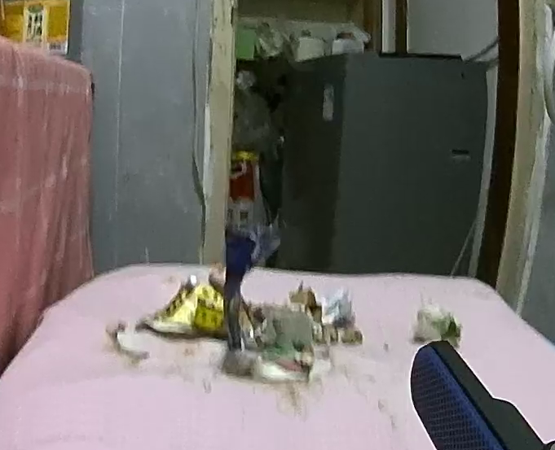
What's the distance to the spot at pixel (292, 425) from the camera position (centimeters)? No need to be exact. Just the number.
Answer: 28
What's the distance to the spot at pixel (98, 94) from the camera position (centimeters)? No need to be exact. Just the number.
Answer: 82
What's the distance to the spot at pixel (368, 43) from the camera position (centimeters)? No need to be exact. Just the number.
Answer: 213
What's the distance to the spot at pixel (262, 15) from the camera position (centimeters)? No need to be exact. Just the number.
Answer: 208
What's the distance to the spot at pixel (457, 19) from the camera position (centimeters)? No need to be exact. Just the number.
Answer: 157
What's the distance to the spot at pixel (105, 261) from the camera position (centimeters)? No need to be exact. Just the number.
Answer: 89
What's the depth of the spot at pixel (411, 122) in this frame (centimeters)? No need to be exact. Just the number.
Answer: 134
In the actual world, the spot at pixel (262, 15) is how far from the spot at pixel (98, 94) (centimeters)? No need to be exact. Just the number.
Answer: 147
